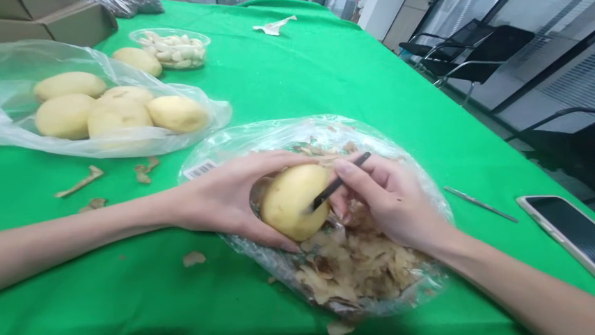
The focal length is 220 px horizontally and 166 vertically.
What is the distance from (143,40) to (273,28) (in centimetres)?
54.9

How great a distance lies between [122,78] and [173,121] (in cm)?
14.5

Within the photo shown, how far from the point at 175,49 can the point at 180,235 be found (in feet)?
1.408

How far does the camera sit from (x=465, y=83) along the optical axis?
209.7cm

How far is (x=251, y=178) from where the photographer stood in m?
0.185

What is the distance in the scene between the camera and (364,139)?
0.318m

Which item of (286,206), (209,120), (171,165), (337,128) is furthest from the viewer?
(337,128)

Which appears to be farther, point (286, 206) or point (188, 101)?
point (188, 101)

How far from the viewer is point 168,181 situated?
23.3 cm

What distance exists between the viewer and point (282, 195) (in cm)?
18.7

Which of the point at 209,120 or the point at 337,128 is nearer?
the point at 209,120

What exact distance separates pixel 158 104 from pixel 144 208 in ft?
0.552

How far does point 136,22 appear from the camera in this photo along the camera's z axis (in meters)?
0.570

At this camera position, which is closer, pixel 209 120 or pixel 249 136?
pixel 249 136

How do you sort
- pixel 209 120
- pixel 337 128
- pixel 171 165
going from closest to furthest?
pixel 171 165, pixel 209 120, pixel 337 128

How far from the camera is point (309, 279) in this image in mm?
183

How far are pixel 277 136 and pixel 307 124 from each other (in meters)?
0.060

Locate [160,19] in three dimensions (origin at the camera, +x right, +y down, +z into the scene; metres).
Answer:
(-0.451, -0.635, 0.618)

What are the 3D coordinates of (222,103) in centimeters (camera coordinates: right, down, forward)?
(-11.5, -12.8, 31.6)

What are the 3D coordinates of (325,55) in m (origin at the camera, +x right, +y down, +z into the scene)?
(0.087, -0.460, 0.616)

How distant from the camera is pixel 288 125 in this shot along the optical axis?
11.68 inches

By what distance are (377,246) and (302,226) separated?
3.18 inches

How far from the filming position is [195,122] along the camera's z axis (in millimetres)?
266
